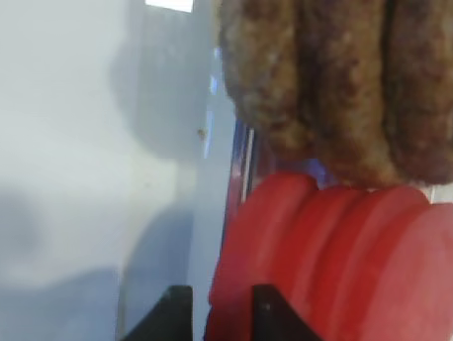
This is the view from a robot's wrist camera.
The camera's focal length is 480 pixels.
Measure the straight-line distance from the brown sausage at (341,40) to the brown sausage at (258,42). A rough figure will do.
Roughly 17 millimeters.
